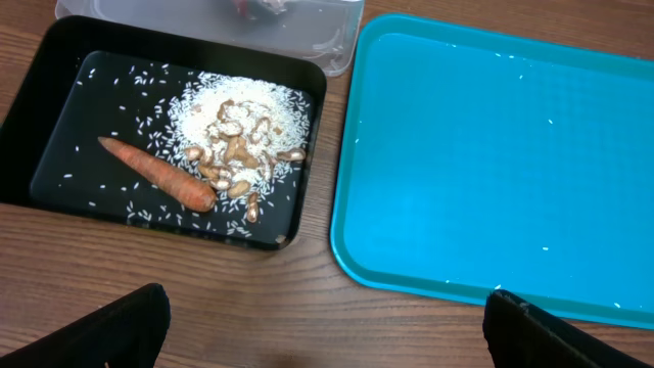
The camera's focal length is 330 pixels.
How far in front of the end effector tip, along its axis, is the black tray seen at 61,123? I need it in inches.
roughly 9.8 inches
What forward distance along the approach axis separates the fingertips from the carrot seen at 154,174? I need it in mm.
roughly 203 millimeters
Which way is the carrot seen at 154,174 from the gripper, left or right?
left
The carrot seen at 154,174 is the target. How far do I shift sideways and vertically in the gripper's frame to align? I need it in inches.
left: 6.2 inches, then down: 2.0 inches
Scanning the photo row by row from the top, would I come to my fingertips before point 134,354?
yes
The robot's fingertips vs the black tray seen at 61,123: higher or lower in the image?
lower
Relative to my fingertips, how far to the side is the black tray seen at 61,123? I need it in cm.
left: 26.5 centimeters
